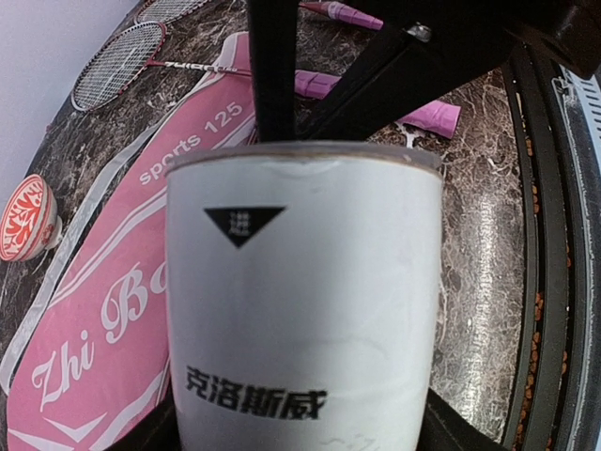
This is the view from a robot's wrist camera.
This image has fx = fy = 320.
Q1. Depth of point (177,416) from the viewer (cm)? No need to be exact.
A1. 7

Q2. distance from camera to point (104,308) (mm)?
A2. 266

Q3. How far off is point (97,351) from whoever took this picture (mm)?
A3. 257

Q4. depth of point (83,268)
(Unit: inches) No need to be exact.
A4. 11

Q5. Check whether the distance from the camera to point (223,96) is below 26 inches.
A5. yes

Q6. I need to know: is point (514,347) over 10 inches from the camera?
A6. no

